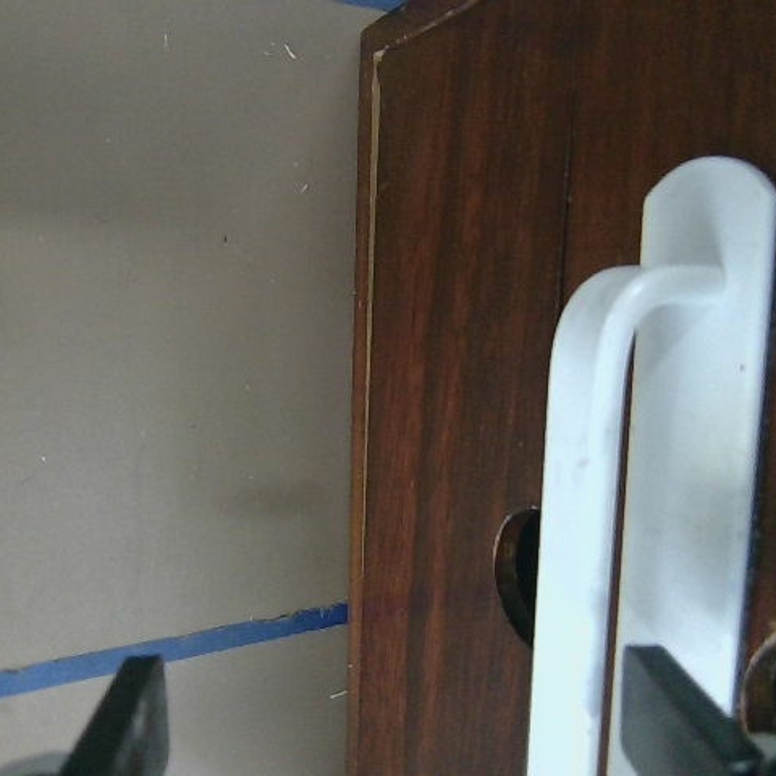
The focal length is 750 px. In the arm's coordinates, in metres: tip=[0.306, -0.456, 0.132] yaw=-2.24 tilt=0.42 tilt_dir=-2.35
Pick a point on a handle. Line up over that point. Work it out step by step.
Handle: pixel (692, 303)
Spot straight below the gripper: (219, 501)
Error right in the picture ~ 0.052 m
Error up in the picture ~ 0.076 m
Picture right, in the arm's axes = (cos(yaw), sin(yaw)) = (cos(-2.24), sin(-2.24)) = (-0.620, -0.784)
Picture up, in the arm's axes = (-sin(yaw), cos(yaw)) = (0.784, -0.620)
Move = error right * picture right + error up * picture up = 0.052 * (-0.620, -0.784) + 0.076 * (0.784, -0.620) = (0.027, -0.088) m
Target = tip + move = (0.306, -0.456) + (0.027, -0.088) = (0.333, -0.544) m
Distance to move = sqrt(0.027**2 + (-0.088)**2) = 0.092 m
Lined up to begin with (within 0.02 m)? 0.092 >= 0.02, so no
